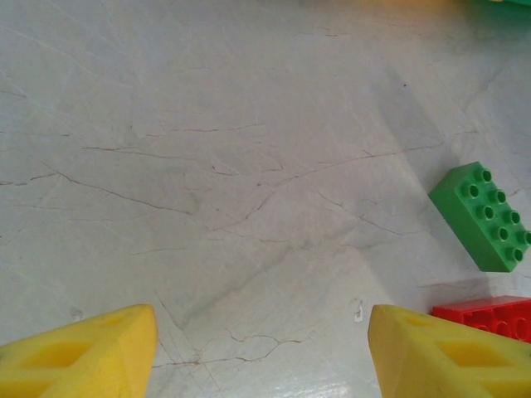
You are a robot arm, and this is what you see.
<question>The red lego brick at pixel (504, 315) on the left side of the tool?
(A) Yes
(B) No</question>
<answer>(B) No</answer>
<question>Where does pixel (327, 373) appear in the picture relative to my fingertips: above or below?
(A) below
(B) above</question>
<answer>(A) below</answer>
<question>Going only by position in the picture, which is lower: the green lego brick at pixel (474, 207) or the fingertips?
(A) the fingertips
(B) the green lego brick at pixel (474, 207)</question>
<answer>(A) the fingertips</answer>
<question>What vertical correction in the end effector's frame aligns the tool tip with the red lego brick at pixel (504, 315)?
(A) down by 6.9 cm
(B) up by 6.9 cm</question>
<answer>(A) down by 6.9 cm</answer>
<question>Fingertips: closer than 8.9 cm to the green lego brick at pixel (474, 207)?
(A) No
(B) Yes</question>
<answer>(A) No</answer>
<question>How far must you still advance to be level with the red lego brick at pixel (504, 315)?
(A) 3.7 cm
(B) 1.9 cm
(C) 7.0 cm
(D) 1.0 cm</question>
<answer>(C) 7.0 cm</answer>
